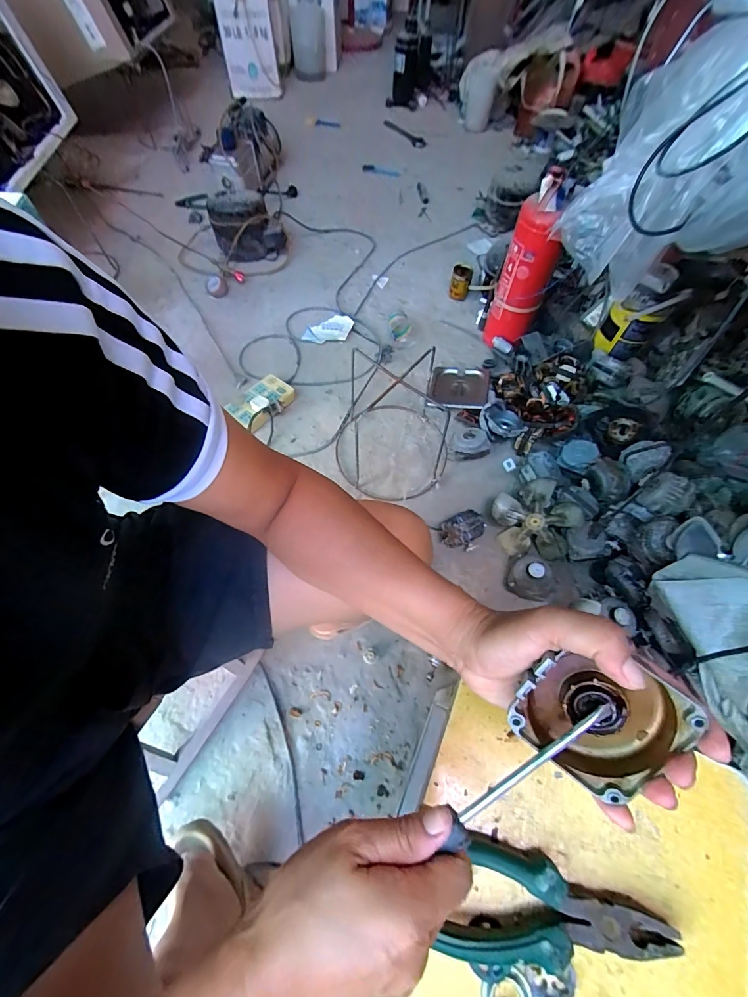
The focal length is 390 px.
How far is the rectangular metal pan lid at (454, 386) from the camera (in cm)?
109.6
